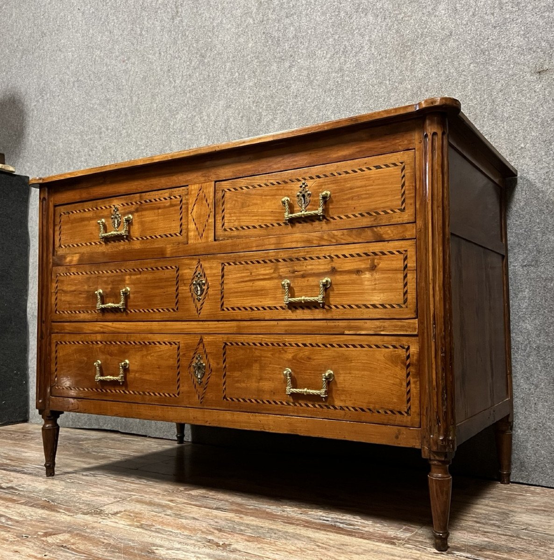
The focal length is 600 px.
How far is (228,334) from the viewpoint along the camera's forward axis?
138 cm

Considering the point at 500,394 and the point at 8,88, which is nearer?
the point at 500,394

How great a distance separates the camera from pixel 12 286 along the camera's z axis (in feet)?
8.54

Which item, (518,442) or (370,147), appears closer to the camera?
(370,147)

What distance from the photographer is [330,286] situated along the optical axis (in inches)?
49.3

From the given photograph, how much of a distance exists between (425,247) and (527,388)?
68 centimetres

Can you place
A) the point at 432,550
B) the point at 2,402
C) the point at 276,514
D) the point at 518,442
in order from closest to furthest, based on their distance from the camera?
the point at 432,550 < the point at 276,514 < the point at 518,442 < the point at 2,402

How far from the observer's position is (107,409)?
1.55 meters

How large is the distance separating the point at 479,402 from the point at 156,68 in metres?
1.77

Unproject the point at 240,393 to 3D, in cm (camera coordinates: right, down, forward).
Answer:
(-8, 26, 135)

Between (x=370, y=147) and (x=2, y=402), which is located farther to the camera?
(x=2, y=402)

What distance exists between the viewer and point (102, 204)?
161 cm

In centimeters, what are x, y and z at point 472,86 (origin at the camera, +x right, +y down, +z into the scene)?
(55, -54, 168)

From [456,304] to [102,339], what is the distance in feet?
2.98

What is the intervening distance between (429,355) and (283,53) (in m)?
1.32

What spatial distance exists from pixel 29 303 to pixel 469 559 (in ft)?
7.17

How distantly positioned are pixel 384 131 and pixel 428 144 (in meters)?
0.10

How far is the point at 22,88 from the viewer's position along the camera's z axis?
2.81 m

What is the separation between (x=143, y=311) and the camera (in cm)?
151

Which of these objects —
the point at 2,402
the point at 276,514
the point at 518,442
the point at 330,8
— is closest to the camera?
the point at 276,514

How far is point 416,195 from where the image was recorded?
116cm

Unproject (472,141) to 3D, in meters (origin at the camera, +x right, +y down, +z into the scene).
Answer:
(0.43, -0.31, 1.32)

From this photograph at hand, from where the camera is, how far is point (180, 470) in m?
1.72
